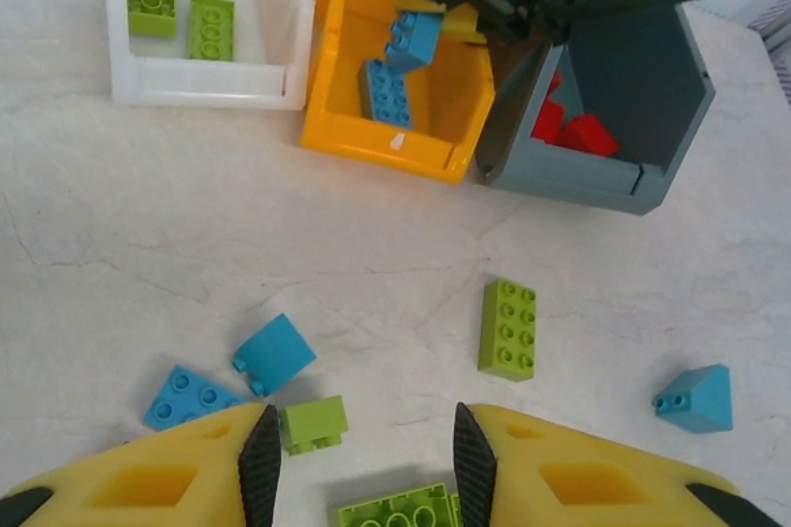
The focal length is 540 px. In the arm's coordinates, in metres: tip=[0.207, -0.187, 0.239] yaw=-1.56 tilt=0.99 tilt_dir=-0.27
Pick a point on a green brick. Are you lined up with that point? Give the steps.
Green brick: at (508, 329)
Where the gripper would land if it went straight down: (200, 485)
Gap right in the picture ≈ 0.186 m
Gap up in the picture ≈ 0.094 m
Picture right, in the arm's axes = (cos(yaw), sin(yaw)) = (cos(-1.56), sin(-1.56)) = (0.011, -1.000)
Picture up, in the arm's axes = (-sin(yaw), cos(yaw)) = (1.000, 0.011)
Move = gap right × picture right + gap up × picture up = 0.186 × (0.011, -1.000) + 0.094 × (1.000, 0.011) = (0.096, -0.185) m
Target = tip + move = (0.207, -0.187) + (0.096, -0.185) = (0.303, -0.372) m
Distance to move = √(0.096² + (-0.185)²) = 0.208 m
Lined up (within 0.02 m)? 0.208 ≥ 0.02, so no
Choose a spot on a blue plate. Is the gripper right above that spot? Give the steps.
Blue plate: at (185, 395)
Where the gripper would land if it went straight down: (200, 485)
Gap right in the picture ≈ -0.015 m
Gap up in the picture ≈ 0.040 m
Picture right, in the arm's axes = (cos(yaw), sin(yaw)) = (cos(-1.56), sin(-1.56)) = (0.011, -1.000)
Picture up, in the arm's axes = (-sin(yaw), cos(yaw)) = (1.000, 0.011)
Move = gap right × picture right + gap up × picture up = -0.015 × (0.011, -1.000) + 0.040 × (1.000, 0.011) = (0.040, 0.015) m
Target = tip + move = (0.207, -0.187) + (0.040, 0.015) = (0.247, -0.172) m
Distance to move = √(0.040² + 0.015²) = 0.043 m
Lined up (within 0.02 m)? 0.043 ≥ 0.02, so no
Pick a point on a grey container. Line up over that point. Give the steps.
Grey container: at (616, 182)
Where the gripper would land if it went straight down: (200, 485)
Gap right in the picture ≈ 0.278 m
Gap up in the picture ≈ 0.210 m
Picture right, in the arm's axes = (cos(yaw), sin(yaw)) = (cos(-1.56), sin(-1.56)) = (0.011, -1.000)
Picture up, in the arm's axes = (-sin(yaw), cos(yaw)) = (1.000, 0.011)
Move = gap right × picture right + gap up × picture up = 0.278 × (0.011, -1.000) + 0.210 × (1.000, 0.011) = (0.213, -0.276) m
Target = tip + move = (0.207, -0.187) + (0.213, -0.276) = (0.420, -0.463) m
Distance to move = √(0.213² + (-0.276)²) = 0.349 m
Lined up before the move (within 0.02 m)? 0.349 ≥ 0.02, so no
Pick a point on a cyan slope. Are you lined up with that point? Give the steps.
Cyan slope: at (695, 398)
Where the gripper would land if it went straight down: (200, 485)
Gap right in the picture ≈ 0.331 m
Gap up in the picture ≈ 0.054 m
Picture right, in the arm's axes = (cos(yaw), sin(yaw)) = (cos(-1.56), sin(-1.56)) = (0.011, -1.000)
Picture up, in the arm's axes = (-sin(yaw), cos(yaw)) = (1.000, 0.011)
Move = gap right × picture right + gap up × picture up = 0.331 × (0.011, -1.000) + 0.054 × (1.000, 0.011) = (0.058, -0.330) m
Target = tip + move = (0.207, -0.187) + (0.058, -0.330) = (0.265, -0.517) m
Distance to move = √(0.058² + (-0.330)²) = 0.335 m
Lined up (within 0.02 m)? 0.335 ≥ 0.02, so no
